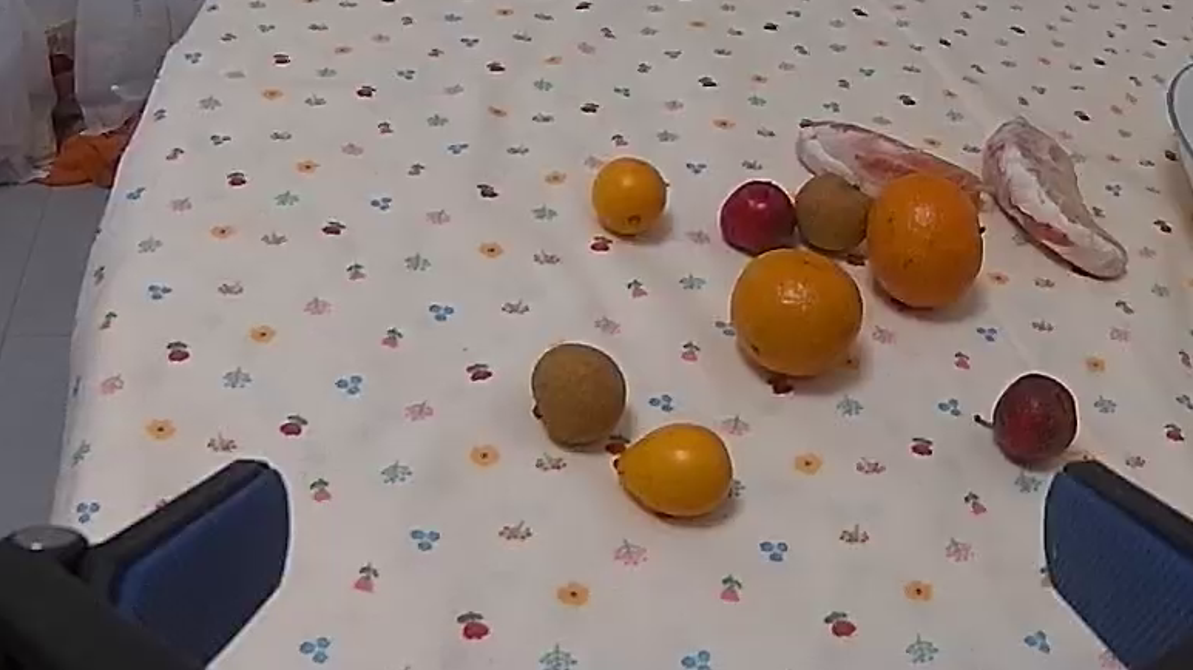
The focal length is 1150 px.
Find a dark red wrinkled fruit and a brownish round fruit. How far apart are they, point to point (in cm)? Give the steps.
Dark red wrinkled fruit: pixel (1036, 419), depth ≈ 32.0 cm
Brownish round fruit: pixel (576, 391), depth ≈ 30.3 cm
Offset across the image ≈ 13.2 cm
Depth offset = 32.0 - 30.3 = 1.7 cm
Distance = √(offset across the image² + depth offset²) = √(13.2² + 1.7²) = 13.3 cm
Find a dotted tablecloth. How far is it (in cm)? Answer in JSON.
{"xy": [411, 156], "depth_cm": 41.1}
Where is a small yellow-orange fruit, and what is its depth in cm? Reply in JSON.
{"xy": [676, 468], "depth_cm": 28.7}
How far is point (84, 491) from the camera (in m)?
0.26
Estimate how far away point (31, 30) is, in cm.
139.7
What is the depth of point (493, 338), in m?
0.34
